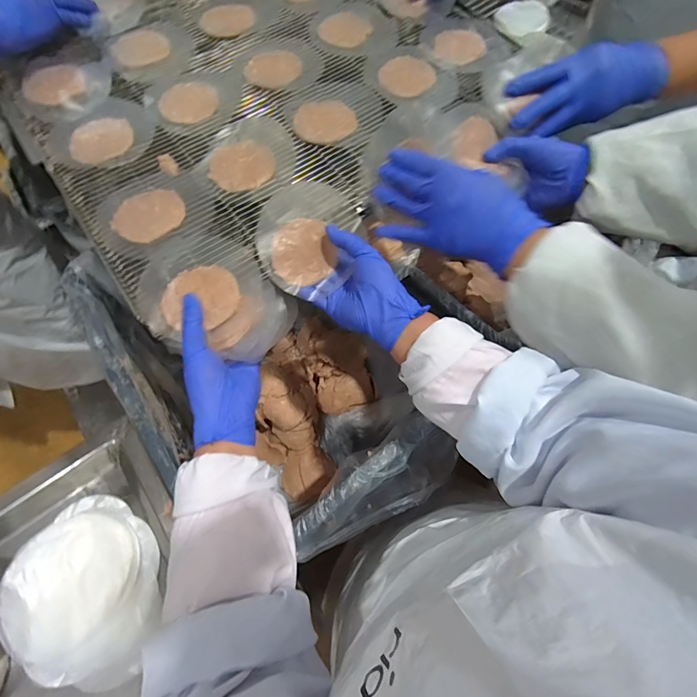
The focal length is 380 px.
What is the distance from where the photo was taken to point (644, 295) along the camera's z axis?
0.960 ft

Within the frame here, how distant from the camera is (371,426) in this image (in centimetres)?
67.3

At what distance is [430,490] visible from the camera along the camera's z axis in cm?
46.3

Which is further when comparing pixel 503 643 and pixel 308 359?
pixel 308 359

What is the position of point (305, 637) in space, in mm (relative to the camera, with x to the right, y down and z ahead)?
(-31, 213, 284)

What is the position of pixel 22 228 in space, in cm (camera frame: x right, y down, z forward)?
(-60.6, -22.4, 71.6)

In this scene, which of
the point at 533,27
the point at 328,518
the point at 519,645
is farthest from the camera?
the point at 533,27

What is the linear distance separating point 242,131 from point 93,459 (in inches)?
18.23

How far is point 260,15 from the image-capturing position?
0.544 metres

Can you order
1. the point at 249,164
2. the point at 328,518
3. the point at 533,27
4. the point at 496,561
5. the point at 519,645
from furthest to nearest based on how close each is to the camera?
the point at 533,27
the point at 249,164
the point at 328,518
the point at 496,561
the point at 519,645

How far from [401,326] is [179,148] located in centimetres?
34.8

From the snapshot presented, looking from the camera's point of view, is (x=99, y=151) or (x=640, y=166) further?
(x=99, y=151)

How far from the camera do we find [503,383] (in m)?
0.315

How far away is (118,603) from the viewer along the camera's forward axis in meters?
0.440

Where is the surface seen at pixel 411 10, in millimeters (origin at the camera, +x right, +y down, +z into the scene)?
(91, -485, 553)

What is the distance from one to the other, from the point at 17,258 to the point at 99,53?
15.76 inches

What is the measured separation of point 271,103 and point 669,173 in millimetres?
456

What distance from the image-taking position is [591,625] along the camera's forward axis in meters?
0.144

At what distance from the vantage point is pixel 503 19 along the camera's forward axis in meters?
0.951

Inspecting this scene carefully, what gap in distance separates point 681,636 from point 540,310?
238 mm

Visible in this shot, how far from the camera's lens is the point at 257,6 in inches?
21.70

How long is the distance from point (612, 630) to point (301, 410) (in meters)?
0.510

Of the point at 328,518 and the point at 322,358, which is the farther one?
the point at 322,358
